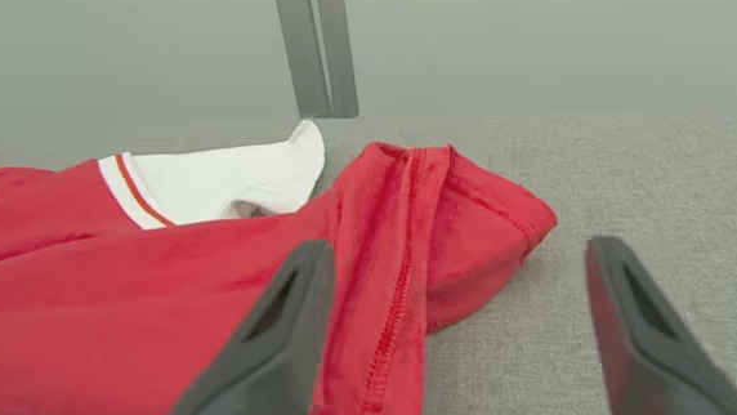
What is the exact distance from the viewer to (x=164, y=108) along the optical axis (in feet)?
2.65

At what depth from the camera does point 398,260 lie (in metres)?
0.22

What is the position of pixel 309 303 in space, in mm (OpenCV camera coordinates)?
(-8, 14, 97)

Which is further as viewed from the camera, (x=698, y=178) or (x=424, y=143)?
(x=424, y=143)

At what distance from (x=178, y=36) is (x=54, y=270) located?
21.55 inches

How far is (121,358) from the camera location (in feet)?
0.71

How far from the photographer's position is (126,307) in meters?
0.24

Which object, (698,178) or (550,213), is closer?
(550,213)

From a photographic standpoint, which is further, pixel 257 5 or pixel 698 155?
pixel 257 5

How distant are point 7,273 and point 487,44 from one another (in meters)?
0.55

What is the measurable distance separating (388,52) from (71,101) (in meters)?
0.41

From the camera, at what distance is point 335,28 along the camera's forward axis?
0.72 m

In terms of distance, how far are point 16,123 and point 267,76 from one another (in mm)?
344

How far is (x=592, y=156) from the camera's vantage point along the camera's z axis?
36.8cm

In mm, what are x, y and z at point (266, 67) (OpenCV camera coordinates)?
(-117, -163, 762)

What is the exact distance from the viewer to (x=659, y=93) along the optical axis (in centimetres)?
69.1

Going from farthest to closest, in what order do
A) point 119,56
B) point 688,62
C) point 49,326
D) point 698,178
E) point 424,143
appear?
point 119,56 > point 688,62 > point 424,143 > point 698,178 > point 49,326

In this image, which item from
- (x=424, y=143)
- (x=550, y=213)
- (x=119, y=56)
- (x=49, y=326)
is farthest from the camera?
(x=119, y=56)

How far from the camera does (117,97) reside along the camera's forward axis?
816 mm

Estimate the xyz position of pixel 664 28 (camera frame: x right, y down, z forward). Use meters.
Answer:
(0.318, -0.192, 0.655)

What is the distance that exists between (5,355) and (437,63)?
58.0 centimetres

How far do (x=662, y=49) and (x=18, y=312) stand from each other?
0.65 metres

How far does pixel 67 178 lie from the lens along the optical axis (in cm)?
36.4
